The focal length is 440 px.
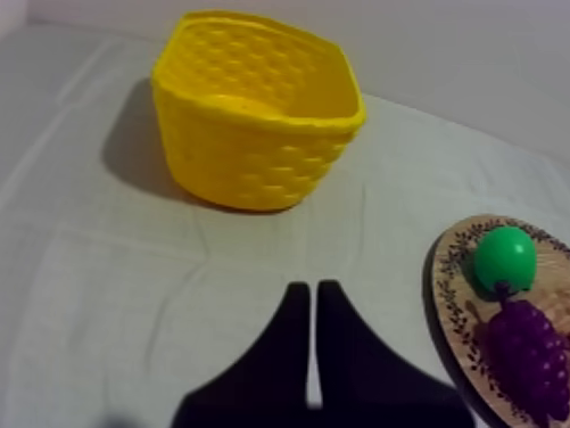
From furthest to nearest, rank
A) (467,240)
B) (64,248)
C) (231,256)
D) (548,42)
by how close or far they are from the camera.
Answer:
(548,42), (467,240), (231,256), (64,248)

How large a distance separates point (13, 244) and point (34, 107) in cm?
21.3

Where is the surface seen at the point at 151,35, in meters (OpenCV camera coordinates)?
(-0.212, -0.280, 0.632)

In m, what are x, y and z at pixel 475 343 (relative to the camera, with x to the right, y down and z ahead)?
(0.170, 0.117, 0.359)

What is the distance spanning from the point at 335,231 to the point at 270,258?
0.085 m

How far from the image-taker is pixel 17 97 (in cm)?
45.4

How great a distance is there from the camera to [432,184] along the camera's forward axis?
554 mm

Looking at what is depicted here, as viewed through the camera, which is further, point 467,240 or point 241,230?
point 467,240

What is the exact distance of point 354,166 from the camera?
53.8 centimetres

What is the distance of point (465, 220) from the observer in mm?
488

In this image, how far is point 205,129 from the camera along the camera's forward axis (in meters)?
0.341

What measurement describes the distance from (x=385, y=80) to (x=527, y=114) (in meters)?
0.283

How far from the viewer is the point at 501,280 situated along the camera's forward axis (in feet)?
1.281

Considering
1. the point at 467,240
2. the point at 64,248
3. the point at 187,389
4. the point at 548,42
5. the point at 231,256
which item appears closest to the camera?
the point at 187,389

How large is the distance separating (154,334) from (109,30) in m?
0.533

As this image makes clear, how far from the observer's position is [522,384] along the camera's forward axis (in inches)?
12.12

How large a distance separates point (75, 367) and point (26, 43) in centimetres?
52.8

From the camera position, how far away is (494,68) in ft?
2.139

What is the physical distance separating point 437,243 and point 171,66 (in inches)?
13.17

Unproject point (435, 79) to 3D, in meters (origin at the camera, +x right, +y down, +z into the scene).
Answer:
(0.245, -0.223, 0.672)

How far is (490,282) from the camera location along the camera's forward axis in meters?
0.400

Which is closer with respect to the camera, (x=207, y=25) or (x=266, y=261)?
(x=266, y=261)

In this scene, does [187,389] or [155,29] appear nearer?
[187,389]
